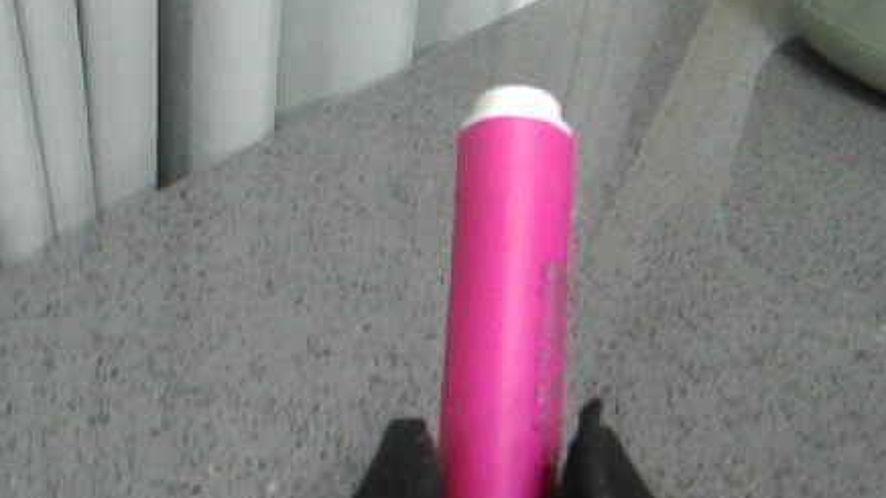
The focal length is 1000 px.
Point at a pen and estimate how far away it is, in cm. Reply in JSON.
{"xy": [507, 354], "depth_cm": 11.2}
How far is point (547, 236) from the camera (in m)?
0.119
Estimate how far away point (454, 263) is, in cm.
12.1
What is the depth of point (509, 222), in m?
0.118
